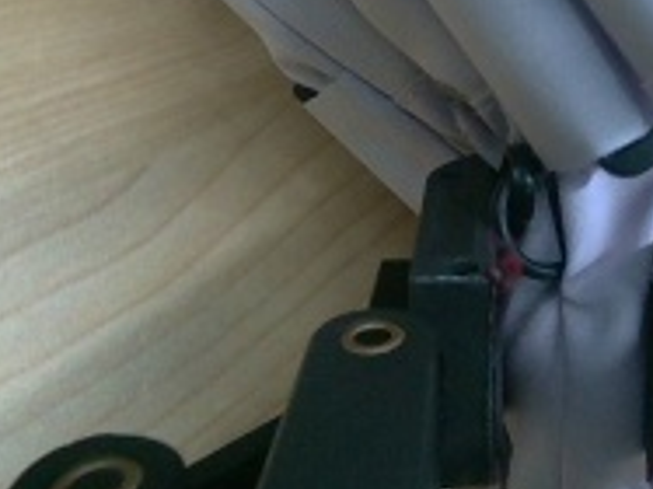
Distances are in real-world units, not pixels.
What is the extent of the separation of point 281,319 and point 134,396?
1.07 inches

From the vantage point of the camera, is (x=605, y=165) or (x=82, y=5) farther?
(x=82, y=5)

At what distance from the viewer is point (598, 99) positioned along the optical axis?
0.240ft

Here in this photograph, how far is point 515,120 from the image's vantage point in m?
0.08

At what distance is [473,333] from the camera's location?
77 mm

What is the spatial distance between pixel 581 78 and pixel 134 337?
9.5 centimetres

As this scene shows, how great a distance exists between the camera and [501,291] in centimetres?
8.4

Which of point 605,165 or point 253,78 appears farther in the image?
point 253,78

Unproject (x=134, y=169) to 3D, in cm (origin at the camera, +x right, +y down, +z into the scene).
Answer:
(-3.5, -1.4, 15.2)

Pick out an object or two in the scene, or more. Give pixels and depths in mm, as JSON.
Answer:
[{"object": "strap", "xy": [616, 5], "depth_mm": 67}]

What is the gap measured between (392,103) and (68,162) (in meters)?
0.07

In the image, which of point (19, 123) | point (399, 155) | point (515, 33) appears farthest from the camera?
point (19, 123)

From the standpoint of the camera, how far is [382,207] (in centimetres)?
15.5

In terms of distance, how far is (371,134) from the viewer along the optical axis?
112 mm

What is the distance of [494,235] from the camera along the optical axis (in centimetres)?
8.5

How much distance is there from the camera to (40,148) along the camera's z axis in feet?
0.49

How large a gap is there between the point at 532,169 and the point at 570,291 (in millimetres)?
15

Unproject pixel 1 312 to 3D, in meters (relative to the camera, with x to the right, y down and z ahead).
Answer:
(-0.052, 0.011, 0.140)
